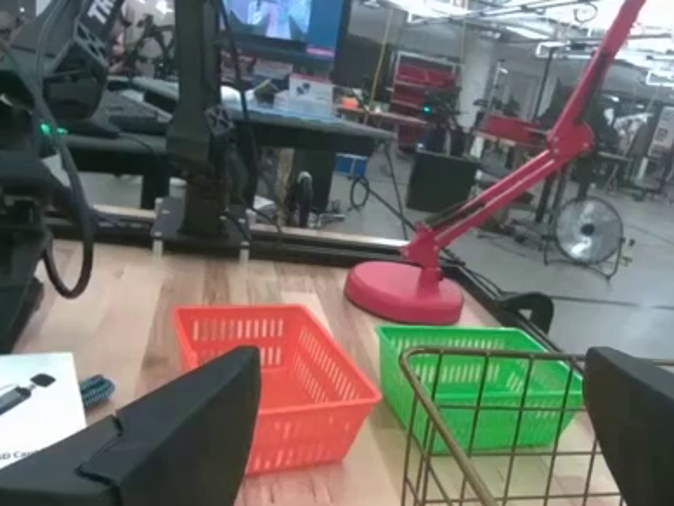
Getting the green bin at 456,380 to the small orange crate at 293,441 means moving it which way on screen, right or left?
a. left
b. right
a. left
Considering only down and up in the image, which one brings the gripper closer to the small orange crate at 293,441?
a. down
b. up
a. down
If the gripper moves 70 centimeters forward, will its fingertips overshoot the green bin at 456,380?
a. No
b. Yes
b. Yes
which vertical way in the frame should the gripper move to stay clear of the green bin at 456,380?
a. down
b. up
b. up
